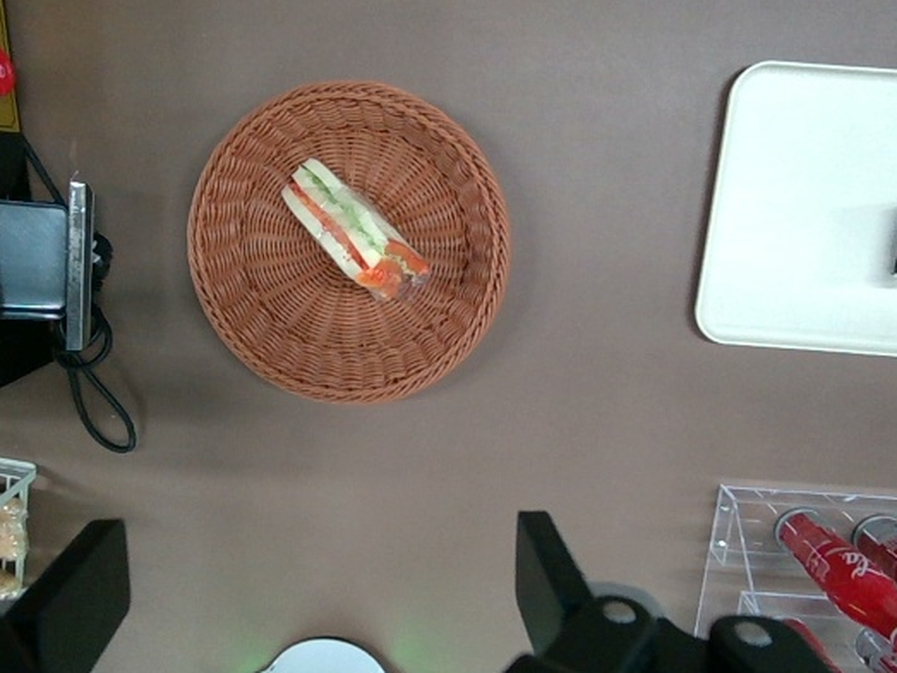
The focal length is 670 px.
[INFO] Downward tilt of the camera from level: 75°
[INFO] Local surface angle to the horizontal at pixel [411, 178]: 3°
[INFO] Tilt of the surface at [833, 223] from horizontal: 0°
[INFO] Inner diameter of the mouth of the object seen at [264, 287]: 27.5cm
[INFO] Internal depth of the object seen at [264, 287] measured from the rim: 4.5cm
